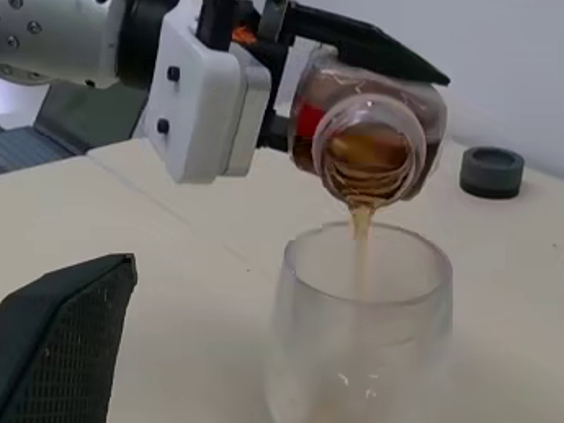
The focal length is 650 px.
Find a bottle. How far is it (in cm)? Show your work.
Pixel: (367, 131)
Endpoints: (292, 110), (433, 162)
Size in the image = √((433 - 292)² + (162 - 110)²) = 150 px
Real size ≈ 5.5 cm
Depth = focal length × real size / size in the image = 650 × 5.5 / 150 = 23.8 cm
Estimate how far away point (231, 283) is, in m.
0.502
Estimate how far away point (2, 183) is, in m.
0.663
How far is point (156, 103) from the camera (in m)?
0.235
